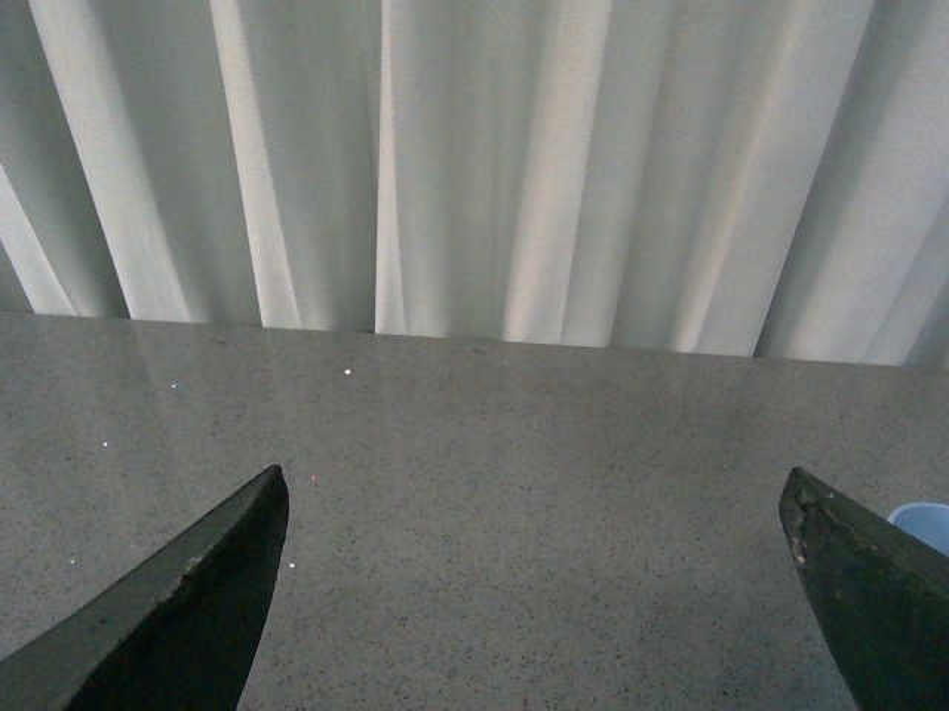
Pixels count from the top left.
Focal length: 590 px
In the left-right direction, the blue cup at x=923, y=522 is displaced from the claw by 25.3 cm right.
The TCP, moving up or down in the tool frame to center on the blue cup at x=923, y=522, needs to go 18.1 cm down.
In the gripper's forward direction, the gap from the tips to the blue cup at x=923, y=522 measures 17.2 cm.
